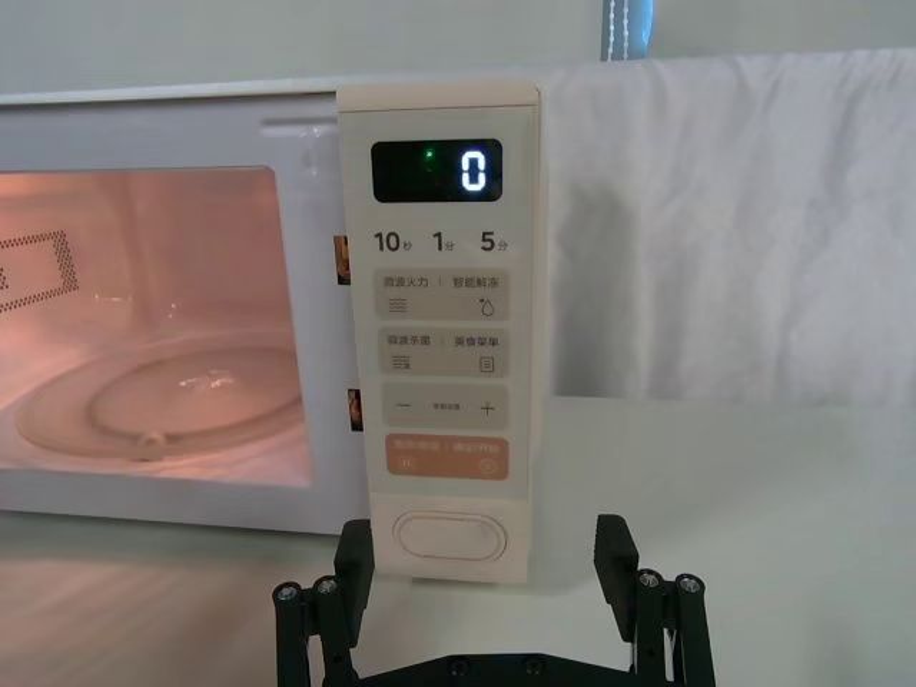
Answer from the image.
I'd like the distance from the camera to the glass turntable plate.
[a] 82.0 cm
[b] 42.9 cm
b
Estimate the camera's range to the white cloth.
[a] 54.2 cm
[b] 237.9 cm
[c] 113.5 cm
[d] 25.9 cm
a
